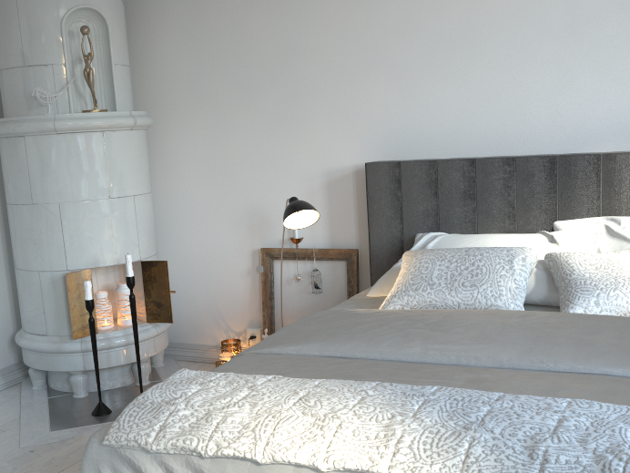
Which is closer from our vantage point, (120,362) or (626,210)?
(626,210)

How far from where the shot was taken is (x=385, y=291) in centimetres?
321

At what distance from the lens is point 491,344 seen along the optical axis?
7.34ft

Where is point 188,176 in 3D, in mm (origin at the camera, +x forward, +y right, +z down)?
(4265, -665, -315)

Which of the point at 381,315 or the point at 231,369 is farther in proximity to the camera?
the point at 381,315

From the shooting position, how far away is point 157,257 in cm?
411

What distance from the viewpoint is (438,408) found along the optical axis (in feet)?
5.62

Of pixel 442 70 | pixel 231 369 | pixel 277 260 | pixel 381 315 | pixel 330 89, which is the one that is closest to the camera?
pixel 231 369

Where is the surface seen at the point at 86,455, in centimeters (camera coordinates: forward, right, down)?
(191, -55, 52)

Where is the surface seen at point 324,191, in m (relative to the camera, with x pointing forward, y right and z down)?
(3.94, 0.05, -0.22)

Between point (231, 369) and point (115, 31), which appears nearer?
point (231, 369)

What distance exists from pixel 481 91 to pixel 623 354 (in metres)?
1.72

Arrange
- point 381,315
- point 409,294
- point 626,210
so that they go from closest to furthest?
point 381,315, point 409,294, point 626,210

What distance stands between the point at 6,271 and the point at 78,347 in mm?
729

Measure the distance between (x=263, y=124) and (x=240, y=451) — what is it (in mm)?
2538

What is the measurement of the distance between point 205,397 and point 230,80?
245 cm

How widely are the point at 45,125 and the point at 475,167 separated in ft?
6.25

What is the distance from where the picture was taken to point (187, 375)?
2109 millimetres

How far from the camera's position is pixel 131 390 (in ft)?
12.9

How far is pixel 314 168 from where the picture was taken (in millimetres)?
3941

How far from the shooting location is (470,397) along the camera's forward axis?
1.76 metres

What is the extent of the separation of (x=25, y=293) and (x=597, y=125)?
271cm

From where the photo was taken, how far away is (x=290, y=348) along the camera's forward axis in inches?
96.3
